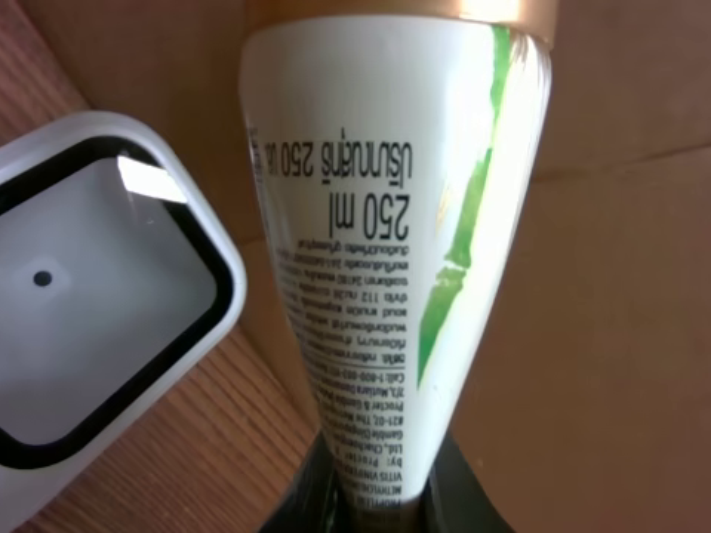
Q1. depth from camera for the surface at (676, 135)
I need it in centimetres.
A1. ~15.9 centimetres

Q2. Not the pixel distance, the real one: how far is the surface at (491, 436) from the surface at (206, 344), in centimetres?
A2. ~19.9 centimetres

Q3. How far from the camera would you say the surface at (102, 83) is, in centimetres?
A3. ~23.2 centimetres

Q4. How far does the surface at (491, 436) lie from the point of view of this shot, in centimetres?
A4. ~29.5 centimetres

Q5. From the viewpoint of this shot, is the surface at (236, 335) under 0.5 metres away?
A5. yes

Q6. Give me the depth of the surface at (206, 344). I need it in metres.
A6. ~0.174 metres

